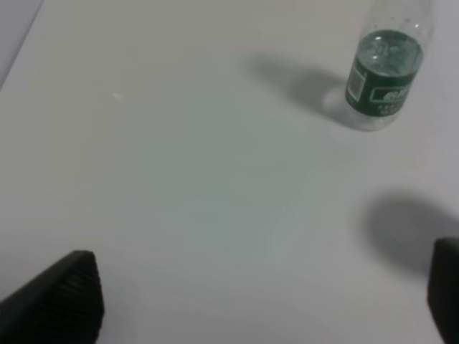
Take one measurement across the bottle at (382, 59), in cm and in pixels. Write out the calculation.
True span: about 5.6 cm
Opposite edges: (357, 50), (417, 72)
Span in pixels = sqrt((417 - 357)^2 + (72 - 50)^2) = 64 px
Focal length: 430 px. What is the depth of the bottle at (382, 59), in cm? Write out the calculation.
Distance from the camera = focal length * true span / span in pixels = 430 * 5.6 / 64 = 37.6 cm
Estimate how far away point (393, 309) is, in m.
0.331
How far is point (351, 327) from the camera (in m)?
0.323
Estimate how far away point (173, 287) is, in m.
0.344
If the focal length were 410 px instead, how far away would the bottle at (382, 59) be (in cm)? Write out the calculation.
Distance from the camera = focal length * true span / span in pixels = 410 * 5.6 / 64 = 35.9 cm
